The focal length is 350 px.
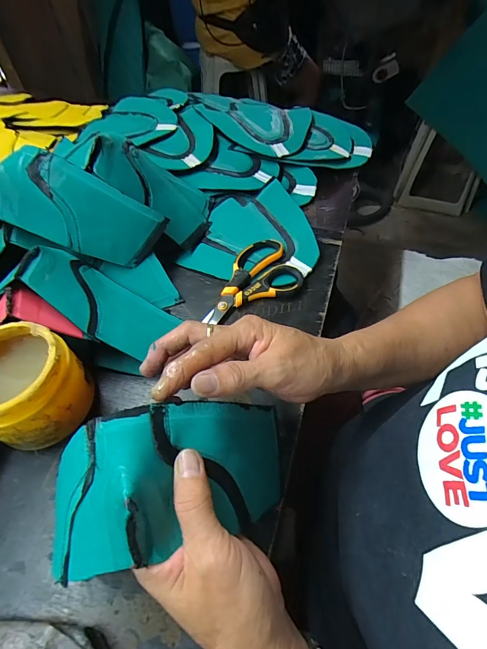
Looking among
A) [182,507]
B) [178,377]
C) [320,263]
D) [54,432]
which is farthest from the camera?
[320,263]

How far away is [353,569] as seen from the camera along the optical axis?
24.7cm

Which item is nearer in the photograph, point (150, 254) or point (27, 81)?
point (150, 254)

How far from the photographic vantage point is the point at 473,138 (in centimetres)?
136.5

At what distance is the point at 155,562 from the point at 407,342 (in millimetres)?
243

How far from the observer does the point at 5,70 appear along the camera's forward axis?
1201 mm

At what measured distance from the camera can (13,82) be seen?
123.4cm

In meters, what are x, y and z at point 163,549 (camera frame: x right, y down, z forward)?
(-0.044, 0.124, 0.191)

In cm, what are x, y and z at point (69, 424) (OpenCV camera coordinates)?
(-15.8, 9.1, 31.4)

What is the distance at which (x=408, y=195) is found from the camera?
1600mm

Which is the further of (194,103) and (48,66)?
(48,66)

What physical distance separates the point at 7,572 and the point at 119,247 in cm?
32.0

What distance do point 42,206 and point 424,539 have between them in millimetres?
441

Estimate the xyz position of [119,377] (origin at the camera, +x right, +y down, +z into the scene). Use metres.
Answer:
(-0.134, 0.057, 0.373)

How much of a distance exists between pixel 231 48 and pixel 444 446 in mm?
1667

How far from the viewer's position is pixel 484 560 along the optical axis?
6.44 inches

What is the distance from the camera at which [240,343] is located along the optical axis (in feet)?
0.821

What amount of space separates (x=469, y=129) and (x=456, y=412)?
5.229 feet

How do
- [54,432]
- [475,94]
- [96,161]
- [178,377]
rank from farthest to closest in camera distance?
[475,94], [96,161], [54,432], [178,377]

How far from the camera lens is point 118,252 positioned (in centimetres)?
41.1

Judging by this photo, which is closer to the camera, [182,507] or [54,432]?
[182,507]

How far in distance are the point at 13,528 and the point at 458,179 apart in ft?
6.952

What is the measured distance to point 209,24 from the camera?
1.448 metres
